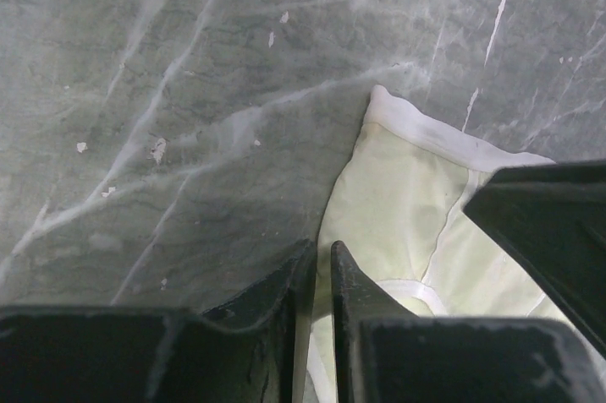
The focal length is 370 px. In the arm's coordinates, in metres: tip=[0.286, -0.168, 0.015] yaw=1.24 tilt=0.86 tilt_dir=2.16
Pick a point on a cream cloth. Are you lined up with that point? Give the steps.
Cream cloth: at (420, 166)
Where the gripper would land if it went straight down: (314, 241)
Gap right in the image ≈ 0.058 m
Gap up in the image ≈ 0.028 m
Image right, in the arm's axes = (cos(yaw), sin(yaw)) = (cos(1.24), sin(1.24)) = (0.325, 0.946)
Image up, in the arm's axes = (-sin(yaw), cos(yaw)) = (-0.946, 0.325)
Move = gap right × image right + gap up × image up = 0.058 × (0.325, 0.946) + 0.028 × (-0.946, 0.325) = (-0.008, 0.064) m
New position = tip + move = (0.286, -0.168) + (-0.008, 0.064) = (0.278, -0.104) m
Length of the move = √((-0.008)² + 0.064²) = 0.064 m
Lined up (within 0.02 m)? 0.064 ≥ 0.02, so no
